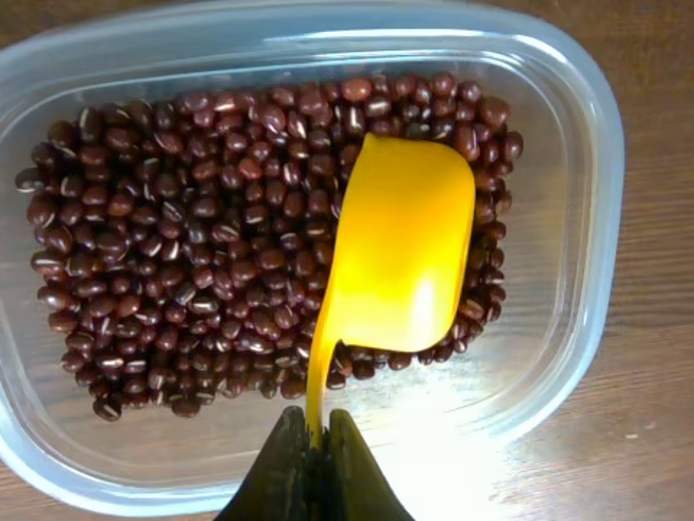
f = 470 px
the spot at [409, 154] depth: 12.9 cm
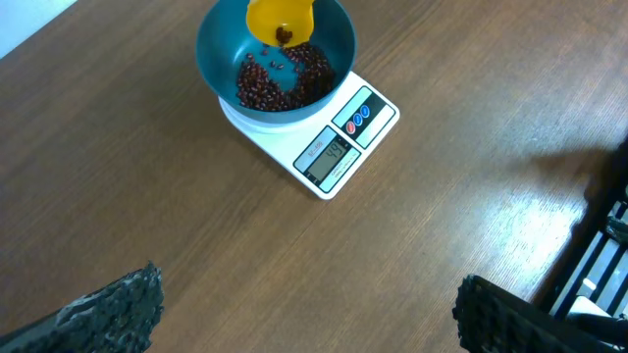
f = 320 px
the spot at [300, 214] depth: 38.9 cm
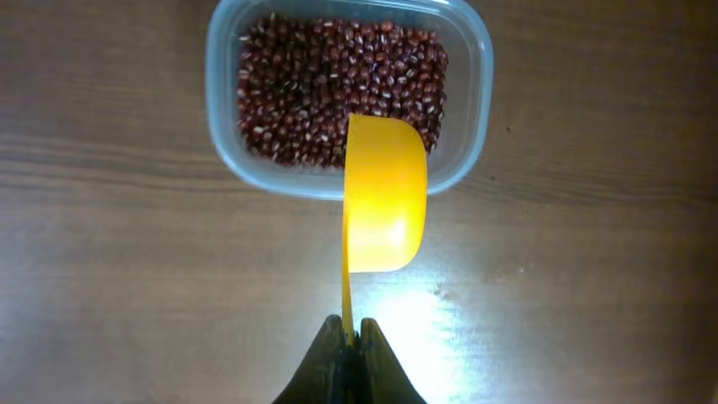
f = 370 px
the spot at [114, 387] depth: 29.6 cm
